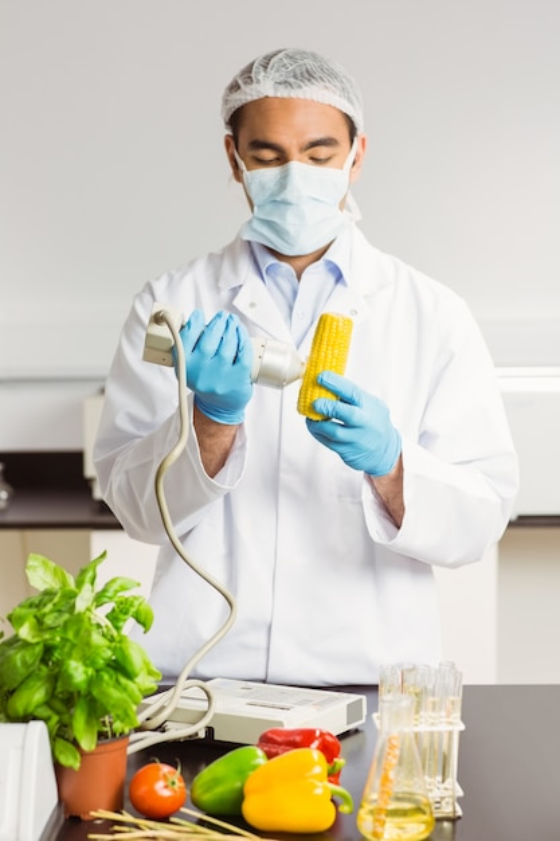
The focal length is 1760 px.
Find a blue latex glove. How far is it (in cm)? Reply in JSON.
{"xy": [218, 366], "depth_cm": 207.9}
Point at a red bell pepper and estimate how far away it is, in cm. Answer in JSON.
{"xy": [304, 739], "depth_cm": 177.4}
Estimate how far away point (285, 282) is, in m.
2.418
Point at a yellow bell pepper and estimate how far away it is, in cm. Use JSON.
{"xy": [293, 794], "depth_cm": 167.1}
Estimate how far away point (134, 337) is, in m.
2.368
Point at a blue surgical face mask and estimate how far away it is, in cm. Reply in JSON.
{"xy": [296, 204], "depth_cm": 231.8}
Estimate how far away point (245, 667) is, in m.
2.205
